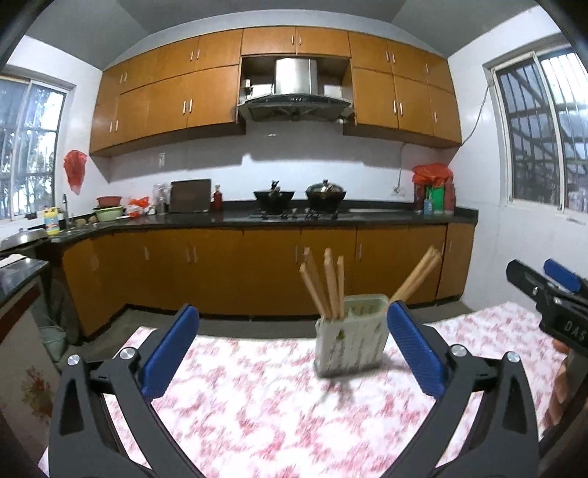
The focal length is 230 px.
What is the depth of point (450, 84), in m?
1.445
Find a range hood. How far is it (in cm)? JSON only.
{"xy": [294, 98], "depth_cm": 142.1}
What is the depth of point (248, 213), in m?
1.759
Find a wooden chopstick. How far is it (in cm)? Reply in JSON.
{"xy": [311, 291], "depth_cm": 29.3}
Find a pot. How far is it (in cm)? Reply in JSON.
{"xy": [325, 196], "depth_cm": 163.8}
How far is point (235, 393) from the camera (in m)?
0.326
